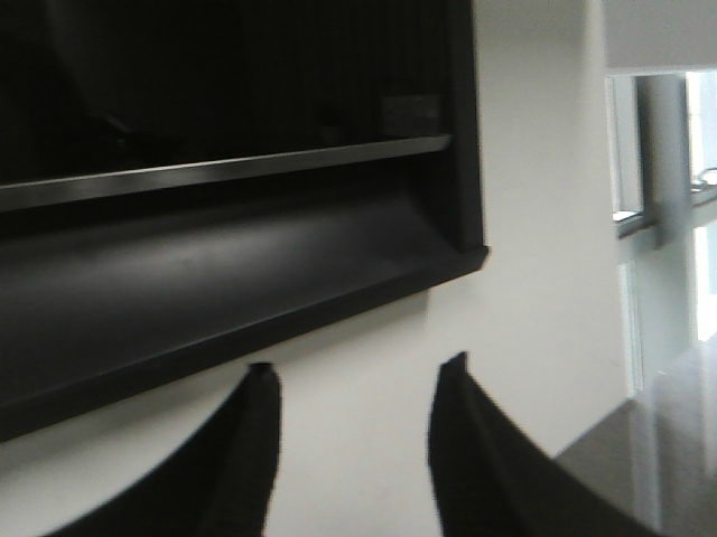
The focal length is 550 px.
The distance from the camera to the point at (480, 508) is 8 cm.
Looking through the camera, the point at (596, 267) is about 76 cm away.
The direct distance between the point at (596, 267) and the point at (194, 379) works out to 57 cm.
